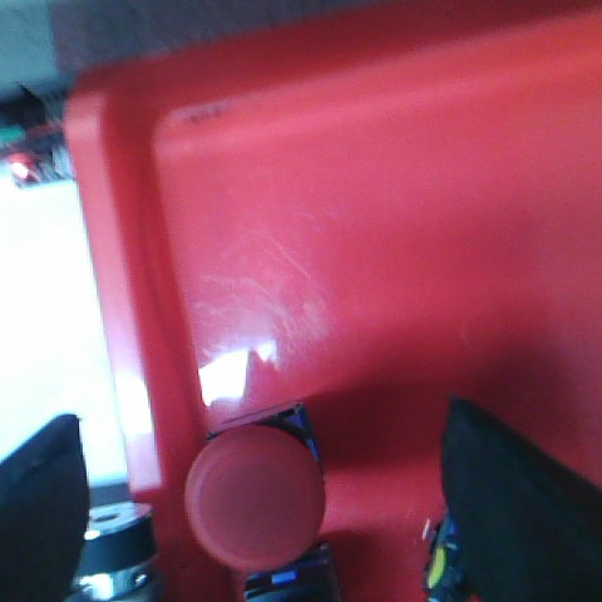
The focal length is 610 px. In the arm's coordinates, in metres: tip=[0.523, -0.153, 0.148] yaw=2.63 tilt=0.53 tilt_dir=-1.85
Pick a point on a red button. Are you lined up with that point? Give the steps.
Red button: at (256, 485)
Going straight down, the gripper lands at: (294, 431)
Offset right in the image ≈ -0.010 m
Offset up in the image ≈ -0.013 m
Image right, in the arm's axes = (cos(yaw), sin(yaw)) = (cos(2.63), sin(2.63)) = (-0.872, 0.490)
Image up, in the arm's axes = (-sin(yaw), cos(yaw)) = (-0.490, -0.872)
Move = offset right · image right + offset up · image up = -0.010 · (-0.872, 0.490) + (-0.013) · (-0.490, -0.872) = (0.015, 0.006) m
New position = tip + move = (0.523, -0.153) + (0.015, 0.006) = (0.538, -0.147) m
Length of the move = √(0.015² + 0.006²) = 0.016 m
Lined up (within 0.02 m)? 0.016 < 0.02, so yes
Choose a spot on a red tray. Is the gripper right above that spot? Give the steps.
Red tray: at (370, 213)
Going straight down, the gripper lands at: (294, 431)
Offset right in the image ≈ 0.028 m
Offset up in the image ≈ 0.079 m
Image right, in the arm's axes = (cos(yaw), sin(yaw)) = (cos(2.63), sin(2.63)) = (-0.872, 0.490)
Image up, in the arm's axes = (-sin(yaw), cos(yaw)) = (-0.490, -0.872)
Move = offset right · image right + offset up · image up = 0.028 · (-0.872, 0.490) + 0.079 · (-0.490, -0.872) = (-0.063, -0.055) m
New position = tip + move = (0.523, -0.153) + (-0.063, -0.055) = (0.460, -0.208) m
Length of the move = √((-0.063)² + (-0.055)²) = 0.084 m
Lined up (within 0.02 m)? 0.084 ≥ 0.02, so no
